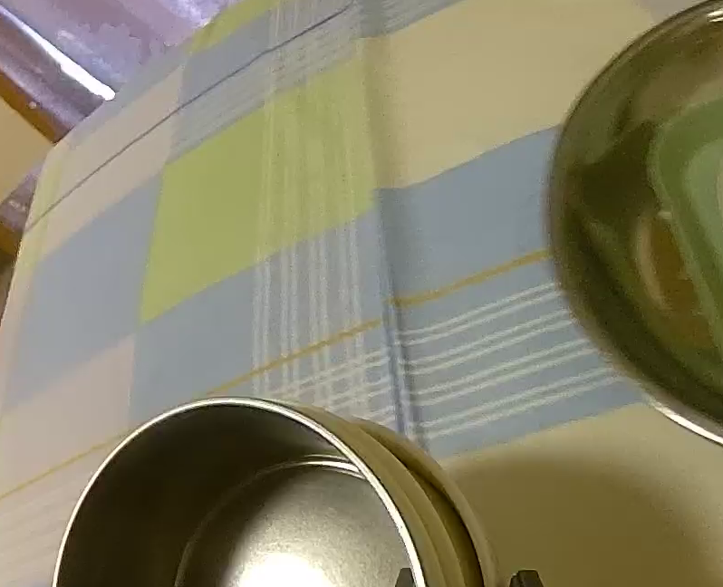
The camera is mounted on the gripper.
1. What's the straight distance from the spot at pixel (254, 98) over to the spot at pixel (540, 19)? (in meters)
0.217 meters
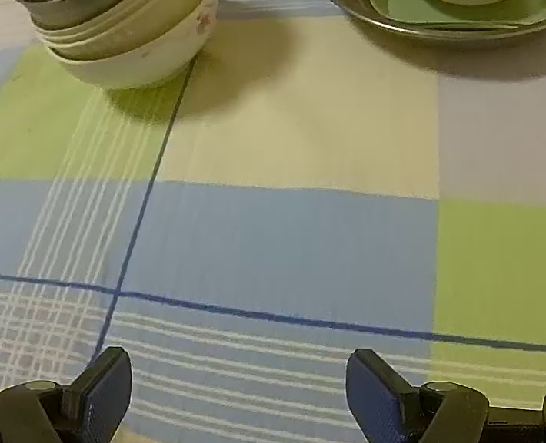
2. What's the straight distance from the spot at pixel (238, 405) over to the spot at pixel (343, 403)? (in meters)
0.051 meters
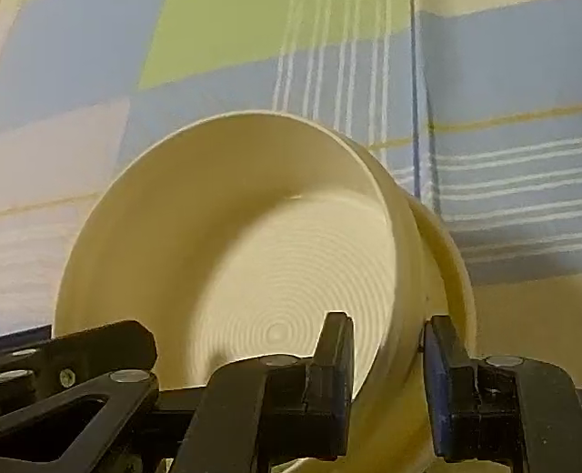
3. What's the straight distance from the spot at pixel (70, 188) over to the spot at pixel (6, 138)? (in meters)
0.100 meters
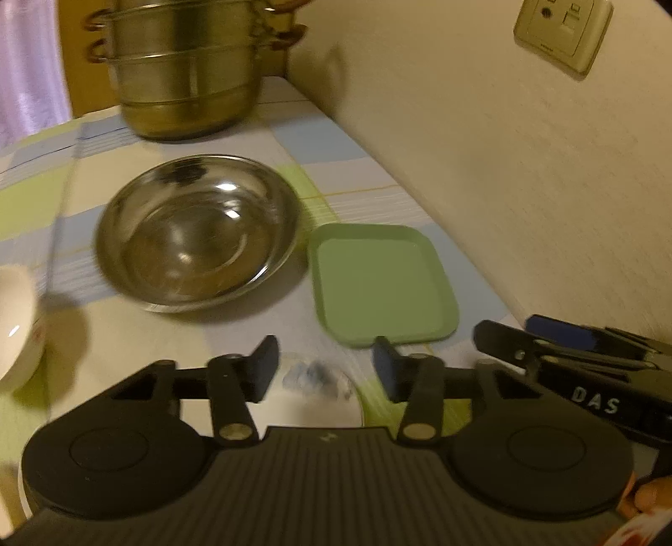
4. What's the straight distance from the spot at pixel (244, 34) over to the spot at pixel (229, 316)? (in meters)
0.368 meters
